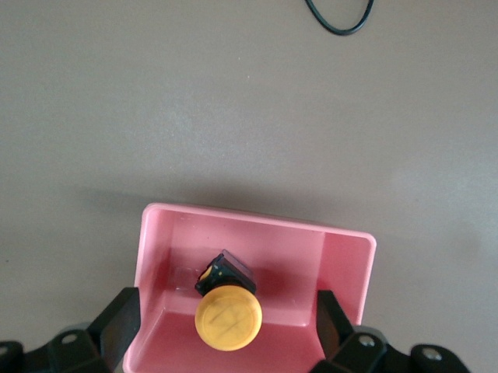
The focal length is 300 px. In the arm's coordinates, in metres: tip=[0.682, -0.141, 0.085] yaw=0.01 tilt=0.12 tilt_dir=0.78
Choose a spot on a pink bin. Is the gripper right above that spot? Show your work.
Pink bin: at (296, 259)
Spot straight below the gripper: (230, 287)
Offset right in the picture ≈ 0.058 m
Offset up in the picture ≈ -0.006 m (measured in the arm's xy plane; from this camera angle, the point appears above the landing spot)
Picture right, in the arm's axes = (cos(yaw), sin(yaw)) = (cos(0.01), sin(0.01)) = (1.000, 0.010)
Picture up, in the arm's axes = (-sin(yaw), cos(yaw)) = (-0.010, 1.000)
Move = offset right × picture right + offset up × picture up = 0.058 × (1.000, 0.010) + (-0.006) × (-0.010, 1.000) = (0.058, -0.005) m
New position = tip + move = (0.682, -0.141) + (0.058, -0.005) = (0.740, -0.146) m
Length of the move = √(0.058² + (-0.005)²) = 0.058 m
Lined up (within 0.02 m)? 0.058 ≥ 0.02, so no
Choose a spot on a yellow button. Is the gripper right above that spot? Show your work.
Yellow button: at (229, 315)
Spot straight below the gripper: (230, 287)
Offset right in the picture ≈ -0.001 m
Offset up in the picture ≈ -0.014 m
Picture right, in the arm's axes = (cos(yaw), sin(yaw)) = (cos(0.01), sin(0.01)) = (1.000, 0.010)
Picture up, in the arm's axes = (-sin(yaw), cos(yaw)) = (-0.010, 1.000)
Move = offset right × picture right + offset up × picture up = -0.001 × (1.000, 0.010) + (-0.014) × (-0.010, 1.000) = (-0.001, -0.014) m
New position = tip + move = (0.682, -0.141) + (-0.001, -0.014) = (0.681, -0.155) m
Length of the move = √((-0.001)² + (-0.014)²) = 0.014 m
Lined up (within 0.02 m)? 0.014 < 0.02, so yes
